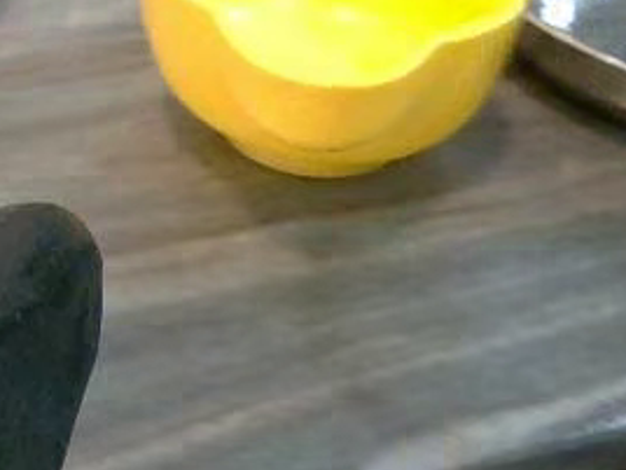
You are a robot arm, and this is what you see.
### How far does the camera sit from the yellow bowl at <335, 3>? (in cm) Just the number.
29.7

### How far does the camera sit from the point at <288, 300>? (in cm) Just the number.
23.0

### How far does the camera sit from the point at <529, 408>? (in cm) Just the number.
21.3

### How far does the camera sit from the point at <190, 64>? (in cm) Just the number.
24.3

